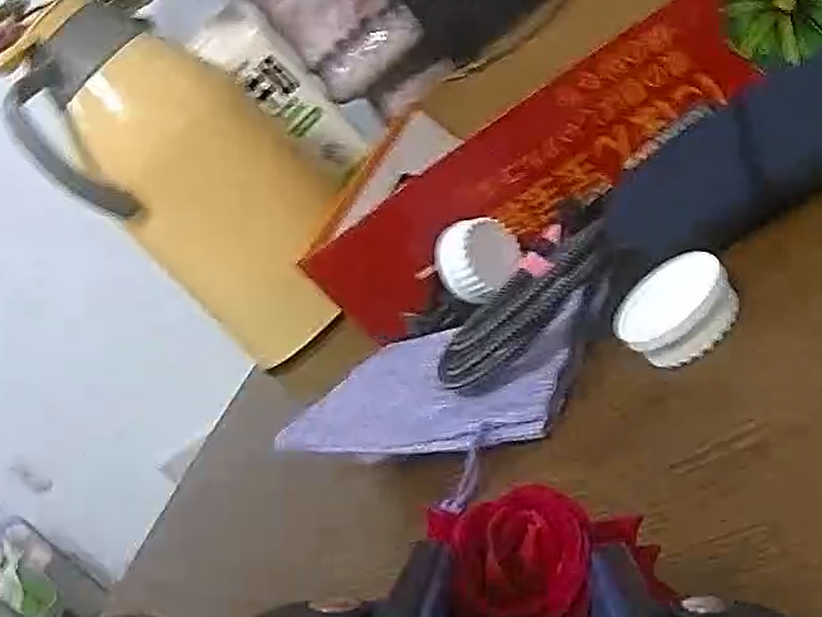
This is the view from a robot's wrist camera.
> Is the white cap at x=677, y=314 narrow enough for gripper fingers that max out at 0.02 m? Reply YES or NO.
NO
> Considering only horizontal position, should the white cap at x=677, y=314 be moved right or left to be centred in the frame?
left
